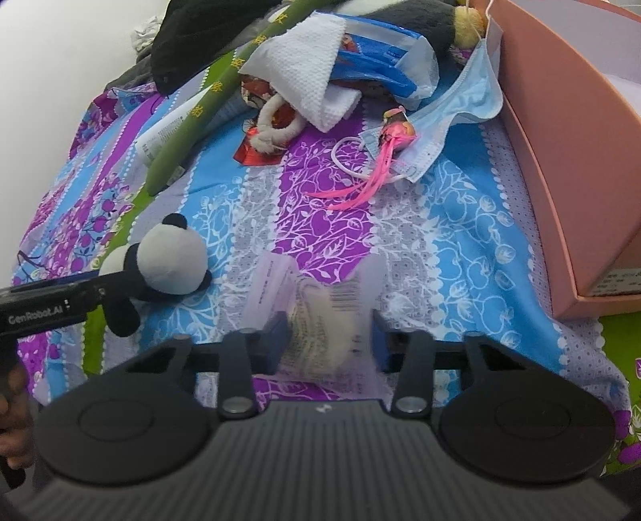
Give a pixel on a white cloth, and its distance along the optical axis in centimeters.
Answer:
(304, 80), 23.3 centimeters

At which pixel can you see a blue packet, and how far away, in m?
[376, 67], 0.231 m

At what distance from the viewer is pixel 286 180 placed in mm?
255

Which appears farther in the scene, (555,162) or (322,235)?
(322,235)

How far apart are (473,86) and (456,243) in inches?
5.51

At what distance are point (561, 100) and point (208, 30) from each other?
608 millimetres

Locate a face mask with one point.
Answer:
(460, 112)

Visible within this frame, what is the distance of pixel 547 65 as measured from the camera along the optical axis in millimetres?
107

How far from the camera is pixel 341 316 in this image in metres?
0.13

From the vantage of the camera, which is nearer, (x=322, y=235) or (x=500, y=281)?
(x=500, y=281)

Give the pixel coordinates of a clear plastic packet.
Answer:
(320,320)

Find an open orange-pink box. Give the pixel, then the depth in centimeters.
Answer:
(568, 152), 10.9 centimeters

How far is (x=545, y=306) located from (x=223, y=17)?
661mm

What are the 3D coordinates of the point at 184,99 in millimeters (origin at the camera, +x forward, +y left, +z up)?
(442, 253, 265)

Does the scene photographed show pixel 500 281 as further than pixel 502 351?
Yes

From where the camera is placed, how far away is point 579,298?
10.6 cm

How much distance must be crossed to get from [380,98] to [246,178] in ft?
0.53

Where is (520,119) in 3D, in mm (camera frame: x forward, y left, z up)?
(174, -147, 97)

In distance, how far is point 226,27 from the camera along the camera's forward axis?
451mm

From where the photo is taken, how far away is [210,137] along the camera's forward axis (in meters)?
0.34

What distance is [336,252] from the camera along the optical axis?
200 millimetres

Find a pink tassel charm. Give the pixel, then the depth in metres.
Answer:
(384, 156), 0.205 metres

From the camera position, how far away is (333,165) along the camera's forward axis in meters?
0.24
